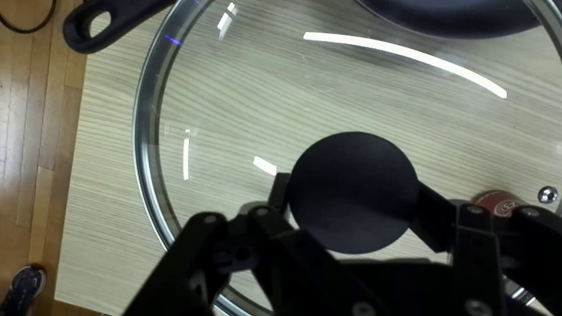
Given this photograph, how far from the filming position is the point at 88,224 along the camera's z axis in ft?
1.22

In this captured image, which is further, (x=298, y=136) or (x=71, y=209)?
(x=71, y=209)

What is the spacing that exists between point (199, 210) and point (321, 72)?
0.20 meters

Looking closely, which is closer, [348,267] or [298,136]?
[348,267]

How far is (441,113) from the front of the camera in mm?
324

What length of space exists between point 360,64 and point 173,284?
27.8 cm

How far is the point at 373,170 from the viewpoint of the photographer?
135 millimetres

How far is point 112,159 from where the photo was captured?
35.0 centimetres

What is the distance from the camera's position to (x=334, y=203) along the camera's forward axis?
137 millimetres

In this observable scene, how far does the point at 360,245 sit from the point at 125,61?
0.30 metres

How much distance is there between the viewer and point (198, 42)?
12.30 inches

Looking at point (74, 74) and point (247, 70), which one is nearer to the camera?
point (247, 70)

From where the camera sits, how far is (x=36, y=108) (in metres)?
1.14

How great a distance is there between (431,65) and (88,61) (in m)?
0.34

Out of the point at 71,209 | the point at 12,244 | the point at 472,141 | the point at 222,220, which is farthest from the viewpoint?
the point at 12,244

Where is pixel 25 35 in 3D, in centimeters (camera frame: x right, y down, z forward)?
(-85.5, -40.7, 107.0)

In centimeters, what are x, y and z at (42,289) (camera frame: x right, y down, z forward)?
(-98.0, 53.4, 131.2)

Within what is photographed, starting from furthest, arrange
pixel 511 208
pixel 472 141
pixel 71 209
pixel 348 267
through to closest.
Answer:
pixel 71 209
pixel 472 141
pixel 511 208
pixel 348 267

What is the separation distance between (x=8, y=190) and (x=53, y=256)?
30.9 centimetres

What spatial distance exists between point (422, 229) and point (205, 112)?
25.0cm

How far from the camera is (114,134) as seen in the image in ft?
1.12

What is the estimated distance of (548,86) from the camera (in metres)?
0.31

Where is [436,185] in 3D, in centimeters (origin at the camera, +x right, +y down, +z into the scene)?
(16.4, 2.9, 34.5)
